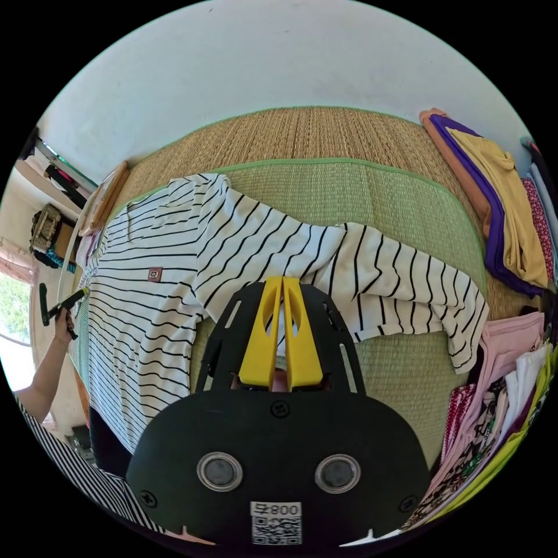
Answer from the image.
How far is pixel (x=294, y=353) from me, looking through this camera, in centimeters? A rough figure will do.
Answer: 7 cm
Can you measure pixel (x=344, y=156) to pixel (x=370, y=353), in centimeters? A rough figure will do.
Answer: 28 cm
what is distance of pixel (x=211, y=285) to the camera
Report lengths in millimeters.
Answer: 186 mm
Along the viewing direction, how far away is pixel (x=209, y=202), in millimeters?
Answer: 227 mm
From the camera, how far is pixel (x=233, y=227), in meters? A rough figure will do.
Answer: 0.21 m
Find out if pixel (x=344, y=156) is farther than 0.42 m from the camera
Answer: No
